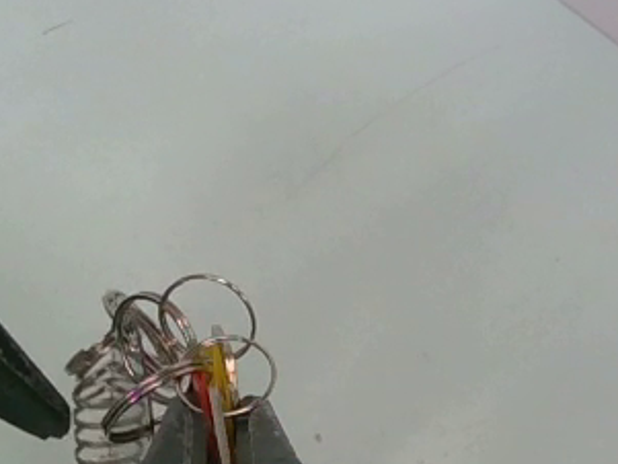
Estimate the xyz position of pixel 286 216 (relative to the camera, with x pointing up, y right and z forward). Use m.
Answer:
(0.009, -0.015, 0.505)

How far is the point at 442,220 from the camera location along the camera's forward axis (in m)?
0.537

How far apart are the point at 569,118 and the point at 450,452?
1.018 ft

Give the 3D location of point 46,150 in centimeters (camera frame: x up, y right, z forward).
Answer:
(5.0, -16.2, 49.0)

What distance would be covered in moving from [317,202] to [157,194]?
0.102m

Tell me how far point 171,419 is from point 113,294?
320 millimetres

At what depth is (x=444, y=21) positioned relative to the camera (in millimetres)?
672

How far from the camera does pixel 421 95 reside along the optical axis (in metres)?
0.609

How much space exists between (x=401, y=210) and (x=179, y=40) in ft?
0.657

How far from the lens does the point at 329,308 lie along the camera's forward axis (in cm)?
47.0

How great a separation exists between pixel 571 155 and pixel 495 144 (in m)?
0.059

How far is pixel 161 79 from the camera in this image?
552 millimetres

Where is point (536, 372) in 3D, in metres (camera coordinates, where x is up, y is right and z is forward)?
(-0.083, 0.133, 0.479)

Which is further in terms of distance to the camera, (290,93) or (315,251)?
(290,93)

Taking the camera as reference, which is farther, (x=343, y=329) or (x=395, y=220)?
(x=395, y=220)

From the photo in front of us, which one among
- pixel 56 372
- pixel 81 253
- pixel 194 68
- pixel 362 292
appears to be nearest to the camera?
pixel 56 372

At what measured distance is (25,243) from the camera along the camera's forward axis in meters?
0.445

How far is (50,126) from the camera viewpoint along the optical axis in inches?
19.78

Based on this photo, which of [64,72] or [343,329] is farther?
[64,72]

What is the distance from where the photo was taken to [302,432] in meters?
0.417

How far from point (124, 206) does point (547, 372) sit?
269 millimetres

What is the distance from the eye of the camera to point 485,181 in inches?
22.42

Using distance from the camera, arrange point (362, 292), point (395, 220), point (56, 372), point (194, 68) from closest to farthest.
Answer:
point (56, 372)
point (362, 292)
point (395, 220)
point (194, 68)
